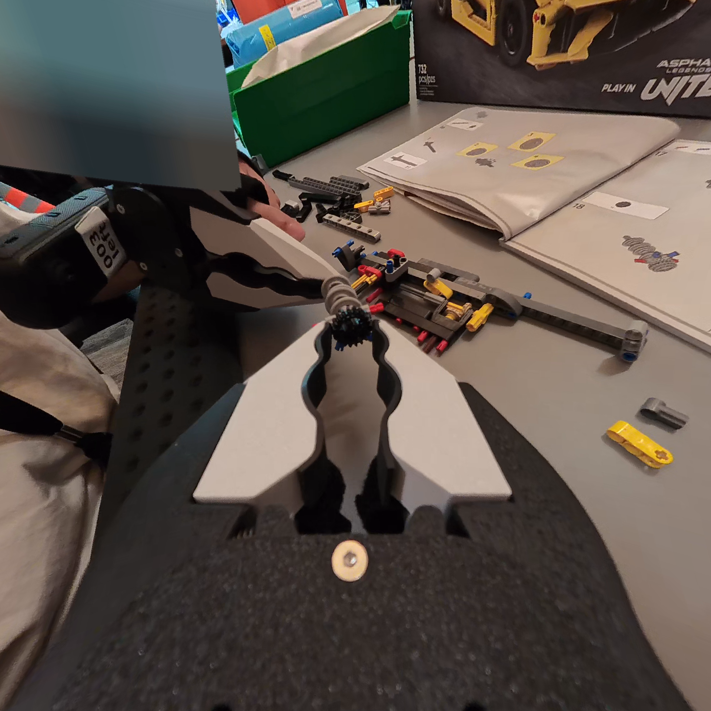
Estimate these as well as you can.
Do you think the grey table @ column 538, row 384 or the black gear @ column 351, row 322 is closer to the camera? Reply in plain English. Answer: Looks like the black gear.
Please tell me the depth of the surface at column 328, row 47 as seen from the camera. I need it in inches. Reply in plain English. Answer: Close to 16.5 in.
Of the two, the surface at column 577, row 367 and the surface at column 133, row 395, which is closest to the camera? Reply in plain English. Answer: The closer one is the surface at column 577, row 367.
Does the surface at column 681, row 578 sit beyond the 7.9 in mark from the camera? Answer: No
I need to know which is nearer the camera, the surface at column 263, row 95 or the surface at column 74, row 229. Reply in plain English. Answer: Should be the surface at column 74, row 229.
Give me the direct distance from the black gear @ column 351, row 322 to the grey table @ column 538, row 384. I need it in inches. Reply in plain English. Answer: About 4.7 in apart.
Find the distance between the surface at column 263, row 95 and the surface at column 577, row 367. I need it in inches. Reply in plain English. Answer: Approximately 20.1 in.
